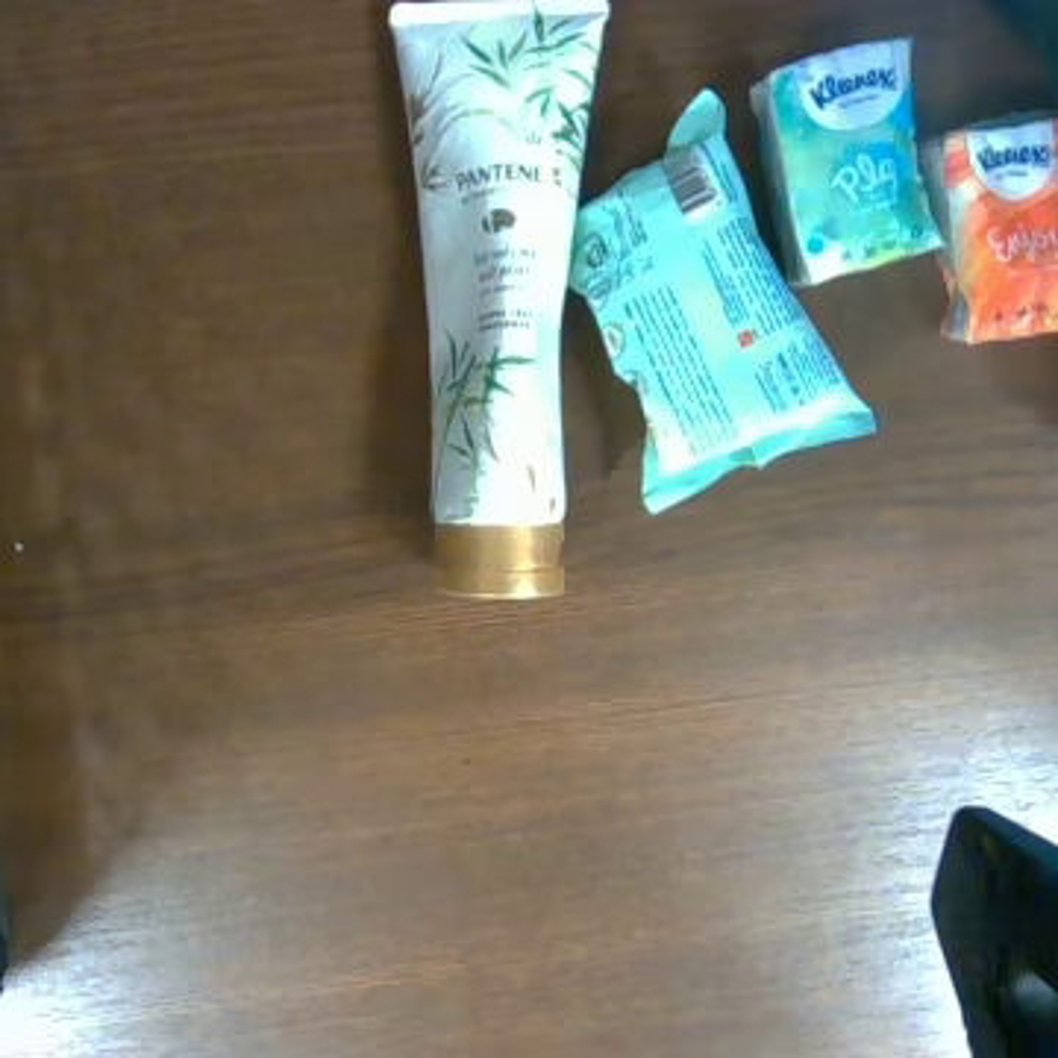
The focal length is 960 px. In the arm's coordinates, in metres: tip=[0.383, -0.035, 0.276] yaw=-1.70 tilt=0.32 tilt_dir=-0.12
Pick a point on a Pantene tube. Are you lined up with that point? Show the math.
Pantene tube: at (501, 57)
Where the gripper would land: (472, 539)
Error right in the picture ≈ 0.008 m
Error up in the picture ≈ 0.165 m
Picture right, in the arm's axes = (cos(yaw), sin(yaw)) = (cos(-1.70), sin(-1.70)) = (-0.129, -0.992)
Picture up, in the arm's axes = (-sin(yaw), cos(yaw)) = (0.992, -0.129)
Move = error right × picture right + error up × picture up = 0.008 × (-0.129, -0.992) + 0.165 × (0.992, -0.129) = (0.163, -0.029) m
Goal = tip + move = (0.383, -0.035) + (0.163, -0.029) = (0.546, -0.064) m
Length of the move = √(0.163² + (-0.029)²) = 0.166 m
Lined up (within 0.02 m)? 0.166 ≥ 0.02, so no
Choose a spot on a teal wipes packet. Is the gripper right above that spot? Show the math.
Teal wipes packet: at (721, 357)
Where the gripper would land: (472, 539)
Error right in the picture ≈ 0.085 m
Error up in the picture ≈ 0.063 m
Picture right, in the arm's axes = (cos(yaw), sin(yaw)) = (cos(-1.70), sin(-1.70)) = (-0.129, -0.992)
Picture up, in the arm's axes = (-sin(yaw), cos(yaw)) = (0.992, -0.129)
Move = error right × picture right + error up × picture up = 0.085 × (-0.129, -0.992) + 0.063 × (0.992, -0.129) = (0.052, -0.092) m
Goal = tip + move = (0.383, -0.035) + (0.052, -0.092) = (0.435, -0.127) m
Length of the move = √(0.052² + (-0.092)²) = 0.106 m
Lined up (within 0.02 m)? 0.106 ≥ 0.02, so no
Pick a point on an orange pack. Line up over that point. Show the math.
Orange pack: at (1009, 171)
Where the gripper would land: (472, 539)
Error right in the picture ≈ 0.185 m
Error up in the picture ≈ 0.129 m
Picture right, in the arm's axes = (cos(yaw), sin(yaw)) = (cos(-1.70), sin(-1.70)) = (-0.129, -0.992)
Picture up, in the arm's axes = (-sin(yaw), cos(yaw)) = (0.992, -0.129)
Move = error right × picture right + error up × picture up = 0.185 × (-0.129, -0.992) + 0.129 × (0.992, -0.129) = (0.104, -0.200) m
Goal = tip + move = (0.383, -0.035) + (0.104, -0.200) = (0.487, -0.235) m
Length of the move = √(0.104² + (-0.200)²) = 0.225 m
Lined up to begin with (within 0.02 m)? 0.225 ≥ 0.02, so no
